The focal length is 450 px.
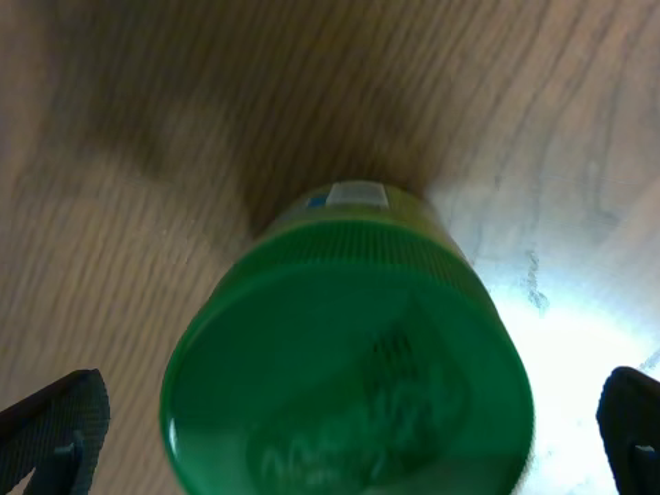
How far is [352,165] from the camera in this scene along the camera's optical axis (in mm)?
146

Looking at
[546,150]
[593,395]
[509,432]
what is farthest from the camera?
[593,395]

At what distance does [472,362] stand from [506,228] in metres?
0.084

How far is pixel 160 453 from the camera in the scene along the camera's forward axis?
7.36 inches

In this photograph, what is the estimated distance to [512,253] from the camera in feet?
0.488

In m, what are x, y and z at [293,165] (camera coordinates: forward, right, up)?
(0.148, -0.012, 0.027)

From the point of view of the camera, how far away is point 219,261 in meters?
0.160

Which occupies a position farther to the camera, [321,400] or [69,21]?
[69,21]

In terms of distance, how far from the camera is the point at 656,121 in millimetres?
133

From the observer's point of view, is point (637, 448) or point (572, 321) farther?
point (572, 321)

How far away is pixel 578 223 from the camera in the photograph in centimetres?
14.4

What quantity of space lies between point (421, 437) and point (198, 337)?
0.139 ft

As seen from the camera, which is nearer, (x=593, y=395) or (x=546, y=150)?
(x=546, y=150)

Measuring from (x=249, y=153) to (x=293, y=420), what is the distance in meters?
0.094

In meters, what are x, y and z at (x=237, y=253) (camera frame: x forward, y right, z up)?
(0.158, -0.032, -0.002)

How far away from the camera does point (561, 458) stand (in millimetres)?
171

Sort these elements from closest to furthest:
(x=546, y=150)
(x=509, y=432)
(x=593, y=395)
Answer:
(x=509, y=432)
(x=546, y=150)
(x=593, y=395)

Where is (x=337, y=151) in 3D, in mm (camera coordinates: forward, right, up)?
(145, 3, 31)

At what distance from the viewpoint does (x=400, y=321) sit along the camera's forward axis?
0.241 feet

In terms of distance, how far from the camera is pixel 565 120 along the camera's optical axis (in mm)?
135

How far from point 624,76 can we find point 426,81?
0.199 feet

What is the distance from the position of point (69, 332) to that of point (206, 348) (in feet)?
0.409
